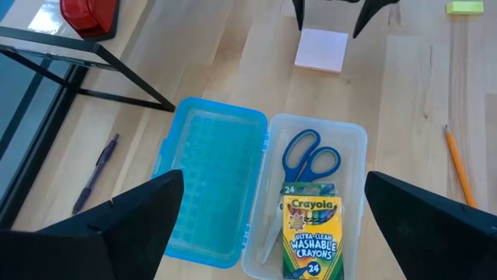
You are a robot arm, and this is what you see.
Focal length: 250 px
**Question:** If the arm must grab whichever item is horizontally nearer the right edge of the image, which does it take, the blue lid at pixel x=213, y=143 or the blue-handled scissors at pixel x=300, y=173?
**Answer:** the blue-handled scissors

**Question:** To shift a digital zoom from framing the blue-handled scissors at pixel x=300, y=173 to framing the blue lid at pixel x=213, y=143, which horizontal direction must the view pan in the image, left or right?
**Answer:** left

